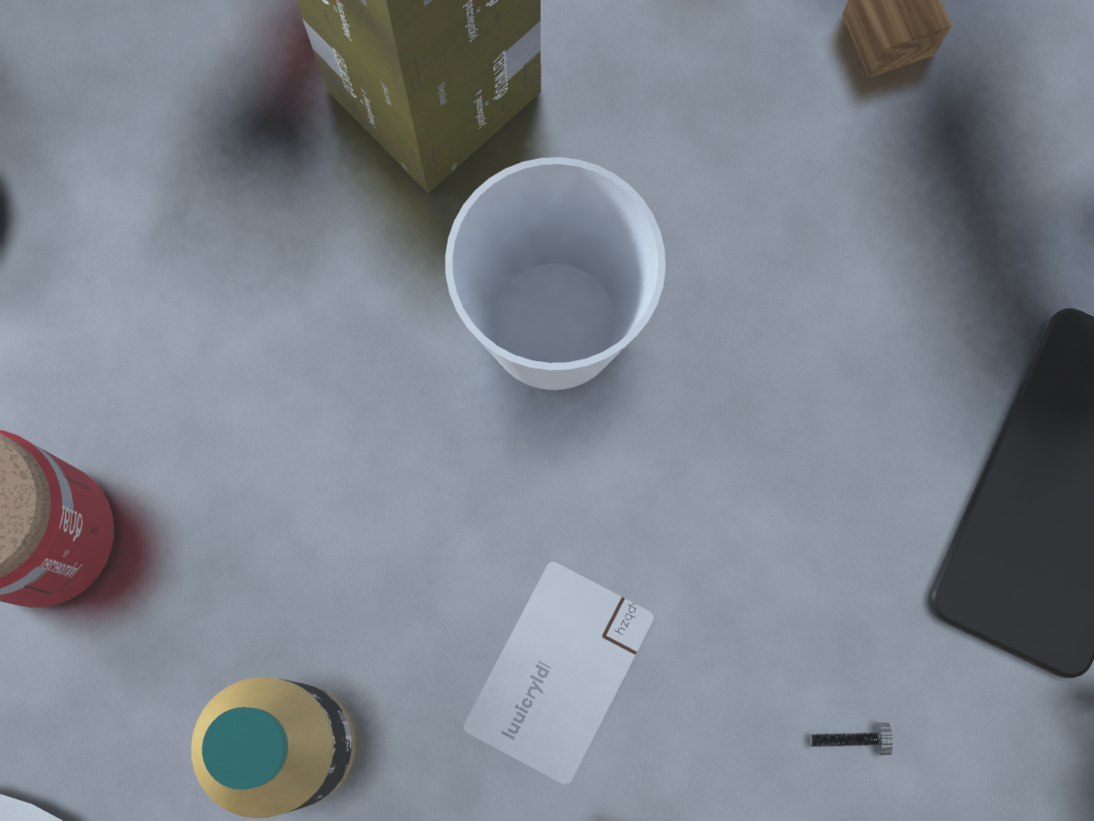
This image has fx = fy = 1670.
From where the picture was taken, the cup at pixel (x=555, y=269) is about 0.781 meters away.
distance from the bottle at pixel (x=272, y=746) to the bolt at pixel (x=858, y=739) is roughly 0.268 meters
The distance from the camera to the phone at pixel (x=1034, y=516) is 0.755 meters.
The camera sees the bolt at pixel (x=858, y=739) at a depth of 0.735 meters.
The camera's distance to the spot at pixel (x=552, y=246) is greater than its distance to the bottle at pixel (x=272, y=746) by 0.147 meters.
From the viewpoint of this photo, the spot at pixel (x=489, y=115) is 0.769 meters away.
